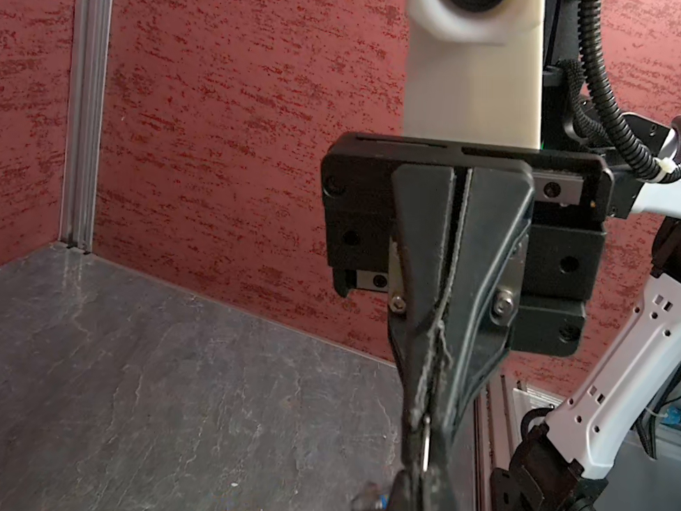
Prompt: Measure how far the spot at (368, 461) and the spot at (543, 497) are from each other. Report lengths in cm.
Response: Roughly 21.7 cm

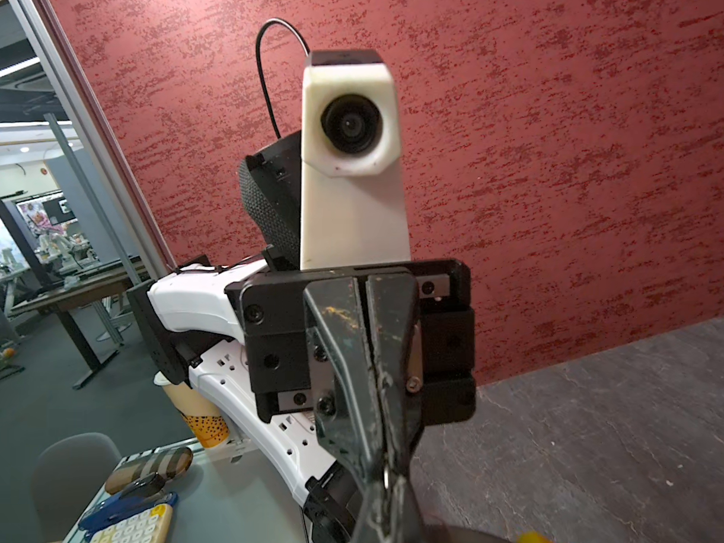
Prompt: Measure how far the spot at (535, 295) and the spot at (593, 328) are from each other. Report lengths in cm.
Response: Roughly 13.5 cm

